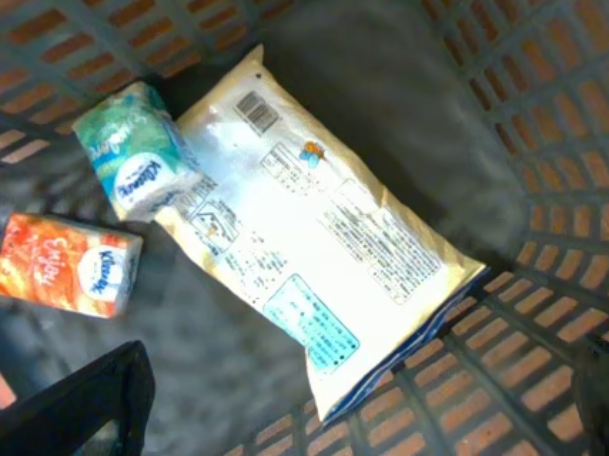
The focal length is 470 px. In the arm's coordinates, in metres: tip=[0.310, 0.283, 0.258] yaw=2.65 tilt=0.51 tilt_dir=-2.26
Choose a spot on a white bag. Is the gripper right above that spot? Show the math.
White bag: at (290, 225)
Going straight down, the gripper lands at: (331, 269)
Offset right in the picture ≈ -0.025 m
Offset up in the picture ≈ 0.025 m
Picture right, in the arm's axes = (cos(yaw), sin(yaw)) = (cos(2.65), sin(2.65)) = (-0.882, 0.472)
Picture up, in the arm's axes = (-sin(yaw), cos(yaw)) = (-0.472, -0.882)
Move = offset right * picture right + offset up * picture up = -0.025 * (-0.882, 0.472) + 0.025 * (-0.472, -0.882) = (0.010, -0.034) m
New position = tip + move = (0.310, 0.283) + (0.010, -0.034) = (0.320, 0.249) m
Distance to move = sqrt(0.010^2 + (-0.034)^2) = 0.035 m
Lined up (within 0.02 m)? 0.035 >= 0.02, so no
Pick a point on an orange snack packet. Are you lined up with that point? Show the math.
Orange snack packet: at (66, 270)
Going straight down, the gripper lands at: (331, 269)
Offset right in the picture ≈ -0.163 m
Offset up in the picture ≈ -0.003 m
Picture right, in the arm's axes = (cos(yaw), sin(yaw)) = (cos(2.65), sin(2.65)) = (-0.882, 0.472)
Picture up, in the arm's axes = (-sin(yaw), cos(yaw)) = (-0.472, -0.882)
Move = offset right * picture right + offset up * picture up = -0.163 * (-0.882, 0.472) + (-0.003) * (-0.472, -0.882) = (0.145, -0.074) m
New position = tip + move = (0.310, 0.283) + (0.145, -0.074) = (0.455, 0.209) m
Distance to move = sqrt(0.145^2 + (-0.074)^2) = 0.163 m
Lined up (within 0.02 m)? 0.163 >= 0.02, so no
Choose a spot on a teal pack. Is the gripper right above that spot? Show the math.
Teal pack: at (144, 164)
Going straight down, the gripper lands at: (331, 269)
Offset right in the picture ≈ -0.104 m
Offset up in the picture ≈ 0.059 m
Picture right, in the arm's axes = (cos(yaw), sin(yaw)) = (cos(2.65), sin(2.65)) = (-0.882, 0.472)
Picture up, in the arm's axes = (-sin(yaw), cos(yaw)) = (-0.472, -0.882)
Move = offset right * picture right + offset up * picture up = -0.104 * (-0.882, 0.472) + 0.059 * (-0.472, -0.882) = (0.064, -0.101) m
New position = tip + move = (0.310, 0.283) + (0.064, -0.101) = (0.374, 0.182) m
Distance to move = sqrt(0.064^2 + (-0.101)^2) = 0.120 m
Lined up (within 0.02 m)? 0.120 >= 0.02, so no
